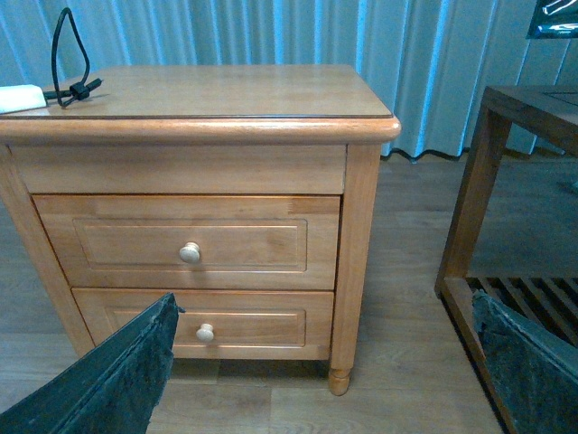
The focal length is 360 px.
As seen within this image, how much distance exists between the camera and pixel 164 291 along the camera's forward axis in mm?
504

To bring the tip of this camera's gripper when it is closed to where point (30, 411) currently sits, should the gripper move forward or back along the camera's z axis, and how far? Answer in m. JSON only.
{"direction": "back", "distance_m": 0.042}

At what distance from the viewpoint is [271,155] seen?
0.394 meters

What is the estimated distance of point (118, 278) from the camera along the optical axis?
0.495 meters

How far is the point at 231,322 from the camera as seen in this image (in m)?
0.535

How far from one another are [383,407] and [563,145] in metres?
0.483

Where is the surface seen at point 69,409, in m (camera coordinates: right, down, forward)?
(-0.036, 0.031, 0.059)

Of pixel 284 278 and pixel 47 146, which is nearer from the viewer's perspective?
pixel 47 146

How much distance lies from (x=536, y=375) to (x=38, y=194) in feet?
1.652

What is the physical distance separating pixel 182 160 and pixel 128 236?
136mm

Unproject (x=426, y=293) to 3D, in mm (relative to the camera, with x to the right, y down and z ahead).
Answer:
(325, 170, 849)

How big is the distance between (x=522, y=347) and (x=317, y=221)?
36.0cm

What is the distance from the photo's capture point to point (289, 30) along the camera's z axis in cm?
130.0

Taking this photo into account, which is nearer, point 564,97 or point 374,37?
point 564,97

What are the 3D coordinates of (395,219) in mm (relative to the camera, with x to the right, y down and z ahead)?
(334, -7, 1138)

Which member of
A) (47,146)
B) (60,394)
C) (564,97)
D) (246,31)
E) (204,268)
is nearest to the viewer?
(60,394)

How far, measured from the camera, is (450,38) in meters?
1.288

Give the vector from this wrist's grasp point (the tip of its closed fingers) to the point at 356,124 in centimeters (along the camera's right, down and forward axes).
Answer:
(6.1, -12.2, 27.0)

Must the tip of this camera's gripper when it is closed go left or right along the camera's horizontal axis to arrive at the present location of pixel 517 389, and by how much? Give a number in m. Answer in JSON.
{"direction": "right", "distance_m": 0.046}

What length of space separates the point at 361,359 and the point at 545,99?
1.771 feet

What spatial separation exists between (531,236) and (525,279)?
0.316 meters

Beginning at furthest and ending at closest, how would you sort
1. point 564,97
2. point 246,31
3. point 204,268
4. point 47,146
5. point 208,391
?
point 246,31, point 208,391, point 564,97, point 204,268, point 47,146

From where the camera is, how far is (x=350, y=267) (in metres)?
0.472

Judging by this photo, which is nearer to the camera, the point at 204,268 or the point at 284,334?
the point at 204,268

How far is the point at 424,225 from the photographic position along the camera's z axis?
110.5 cm

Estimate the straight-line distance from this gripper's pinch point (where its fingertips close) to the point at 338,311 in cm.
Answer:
43.4

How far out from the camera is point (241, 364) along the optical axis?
692 mm
